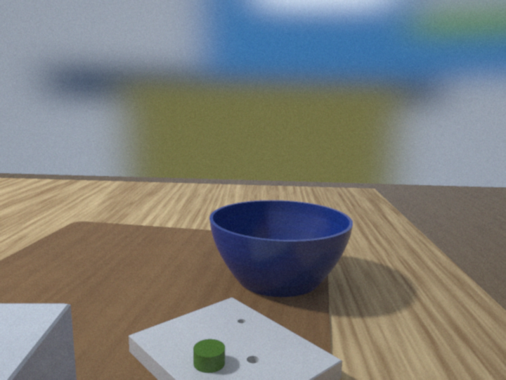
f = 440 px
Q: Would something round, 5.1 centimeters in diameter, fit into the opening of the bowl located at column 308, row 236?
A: yep
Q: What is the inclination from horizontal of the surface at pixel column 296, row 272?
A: 65 deg
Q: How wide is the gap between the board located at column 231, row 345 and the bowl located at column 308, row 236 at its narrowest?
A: 1.8 centimeters
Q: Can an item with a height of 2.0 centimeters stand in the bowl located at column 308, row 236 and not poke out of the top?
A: yep
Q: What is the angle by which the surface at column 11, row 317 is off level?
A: 0 deg
